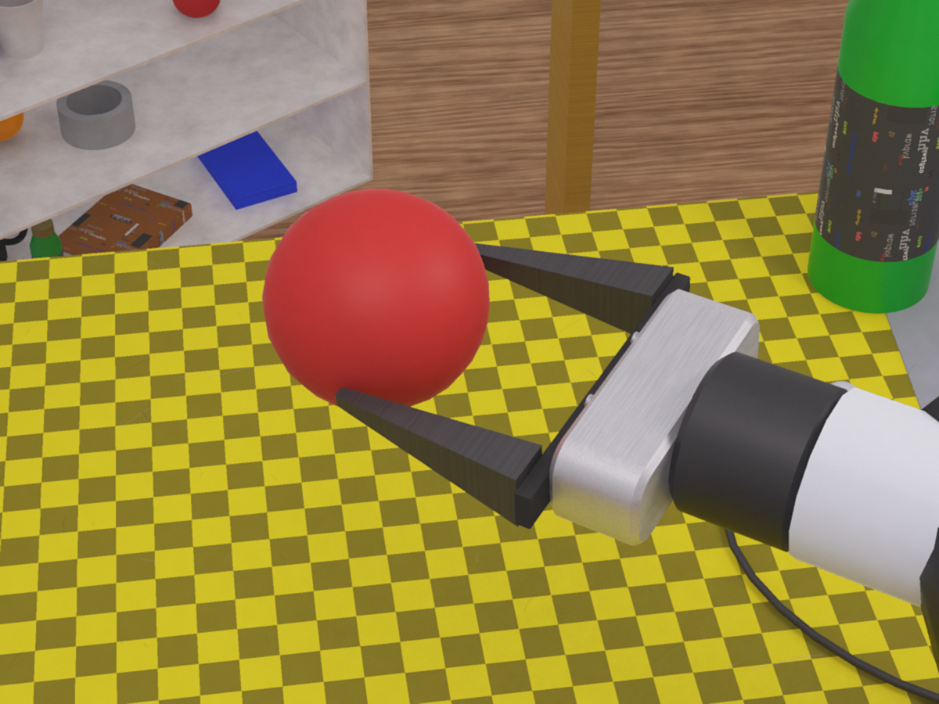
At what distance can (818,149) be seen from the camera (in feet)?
9.540

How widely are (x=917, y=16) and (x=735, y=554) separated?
0.311 meters

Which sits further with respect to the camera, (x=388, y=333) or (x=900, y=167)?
(x=900, y=167)

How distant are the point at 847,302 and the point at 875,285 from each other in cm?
2.2

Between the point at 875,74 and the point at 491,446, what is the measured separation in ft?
1.730

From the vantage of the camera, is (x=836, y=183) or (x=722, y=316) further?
(x=836, y=183)

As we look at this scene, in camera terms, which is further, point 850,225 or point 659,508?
point 850,225

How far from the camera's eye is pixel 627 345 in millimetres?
655

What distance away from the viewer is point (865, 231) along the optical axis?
1127 millimetres

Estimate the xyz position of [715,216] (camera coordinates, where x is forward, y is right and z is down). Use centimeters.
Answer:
(124.2, 16.1, -8.9)

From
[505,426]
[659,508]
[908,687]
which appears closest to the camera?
[659,508]

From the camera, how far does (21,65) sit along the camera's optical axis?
2442mm

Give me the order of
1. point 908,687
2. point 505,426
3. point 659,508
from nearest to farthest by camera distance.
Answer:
point 659,508 < point 908,687 < point 505,426

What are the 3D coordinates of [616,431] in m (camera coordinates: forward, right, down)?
(0.612, 0.047, 0.026)

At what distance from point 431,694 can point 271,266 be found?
341mm

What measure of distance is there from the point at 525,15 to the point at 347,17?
0.586 meters

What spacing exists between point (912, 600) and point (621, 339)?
563 millimetres

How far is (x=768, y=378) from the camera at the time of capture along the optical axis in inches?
24.08

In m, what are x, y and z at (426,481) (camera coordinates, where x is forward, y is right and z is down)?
(1.054, -0.024, 0.072)

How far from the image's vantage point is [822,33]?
3.166 m

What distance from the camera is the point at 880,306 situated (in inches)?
45.67

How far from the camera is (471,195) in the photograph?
2.815 metres

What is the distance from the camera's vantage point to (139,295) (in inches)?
46.39
